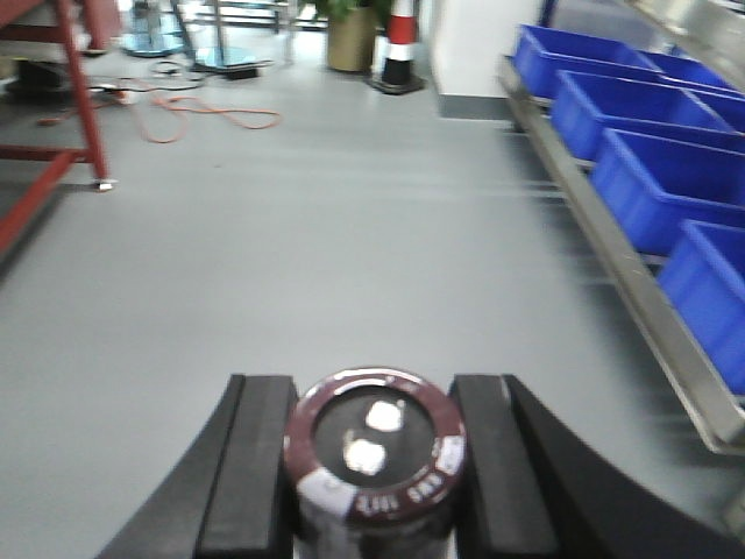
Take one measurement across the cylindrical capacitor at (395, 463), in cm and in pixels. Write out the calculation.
Real size ≈ 3.2 cm
Endpoints: (285, 463), (462, 463)
Size in the image = 462 − 285 = 177 px
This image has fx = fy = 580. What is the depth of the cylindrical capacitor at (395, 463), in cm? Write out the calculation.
Depth = focal length × real size ÷ size in the image = 580 × 3.2 ÷ 177 = 10.5 cm
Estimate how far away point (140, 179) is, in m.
2.16
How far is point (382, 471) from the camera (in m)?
0.10
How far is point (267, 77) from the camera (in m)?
3.09
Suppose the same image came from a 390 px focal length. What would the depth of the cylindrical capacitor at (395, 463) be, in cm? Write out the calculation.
Depth = focal length × real size ÷ size in the image = 390 × 3.2 ÷ 177 = 7.1 cm
